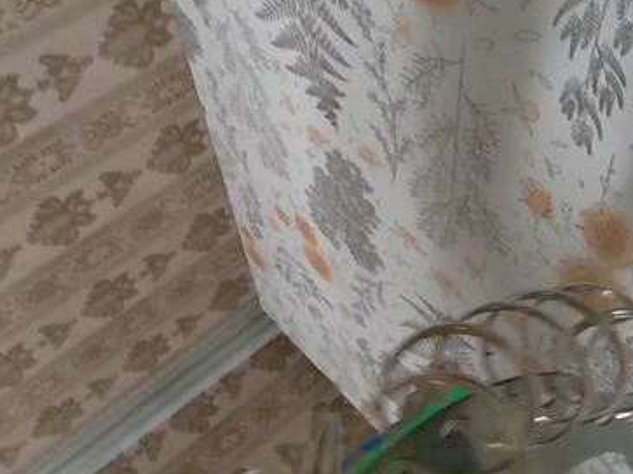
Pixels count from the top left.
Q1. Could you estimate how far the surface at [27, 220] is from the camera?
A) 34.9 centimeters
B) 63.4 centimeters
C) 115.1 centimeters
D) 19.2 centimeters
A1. B

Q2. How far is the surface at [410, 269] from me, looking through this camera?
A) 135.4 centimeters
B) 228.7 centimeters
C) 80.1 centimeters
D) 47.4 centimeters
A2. D

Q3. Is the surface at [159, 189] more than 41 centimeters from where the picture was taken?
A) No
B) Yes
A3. B

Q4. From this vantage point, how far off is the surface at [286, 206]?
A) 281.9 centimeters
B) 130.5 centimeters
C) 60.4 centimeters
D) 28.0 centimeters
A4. C

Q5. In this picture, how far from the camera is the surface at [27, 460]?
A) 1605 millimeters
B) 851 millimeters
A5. B

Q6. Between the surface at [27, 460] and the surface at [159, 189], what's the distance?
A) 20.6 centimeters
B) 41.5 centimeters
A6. B

